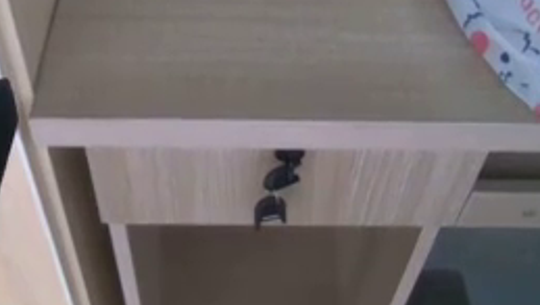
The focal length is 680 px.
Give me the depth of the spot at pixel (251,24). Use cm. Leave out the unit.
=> 49.9
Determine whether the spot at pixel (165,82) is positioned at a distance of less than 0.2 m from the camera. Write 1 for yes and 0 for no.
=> 0
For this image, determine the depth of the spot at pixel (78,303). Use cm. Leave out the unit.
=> 64.2
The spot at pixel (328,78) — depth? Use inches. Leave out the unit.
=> 18.5
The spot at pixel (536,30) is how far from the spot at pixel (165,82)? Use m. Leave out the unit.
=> 0.236
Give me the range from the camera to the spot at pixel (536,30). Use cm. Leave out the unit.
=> 43.7
